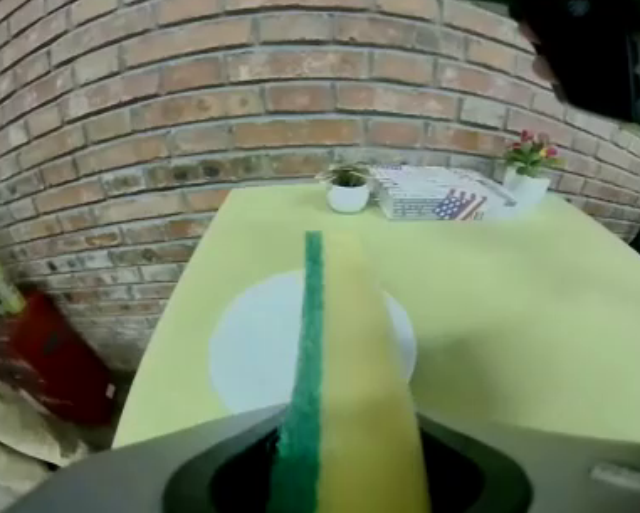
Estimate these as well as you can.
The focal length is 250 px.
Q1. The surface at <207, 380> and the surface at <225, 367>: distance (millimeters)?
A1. About 22 mm.

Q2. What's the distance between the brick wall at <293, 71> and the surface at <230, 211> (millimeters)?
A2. About 262 mm.

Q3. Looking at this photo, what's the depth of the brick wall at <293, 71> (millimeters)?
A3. About 390 mm.

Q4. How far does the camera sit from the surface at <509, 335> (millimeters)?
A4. About 188 mm.

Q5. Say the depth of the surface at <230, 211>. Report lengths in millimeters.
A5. About 402 mm.

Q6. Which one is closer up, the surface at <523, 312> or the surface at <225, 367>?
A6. The surface at <225, 367>.

